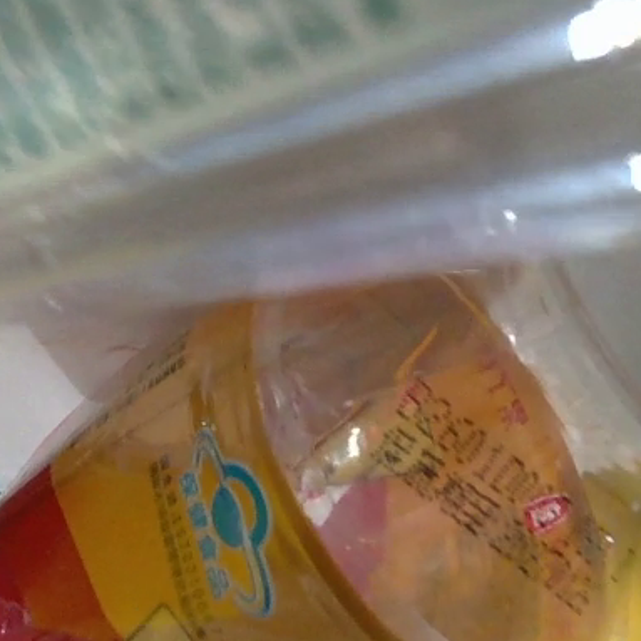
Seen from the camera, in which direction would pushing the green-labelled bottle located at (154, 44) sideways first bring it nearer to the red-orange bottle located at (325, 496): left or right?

right

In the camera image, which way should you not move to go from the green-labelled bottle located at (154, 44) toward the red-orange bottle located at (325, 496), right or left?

left

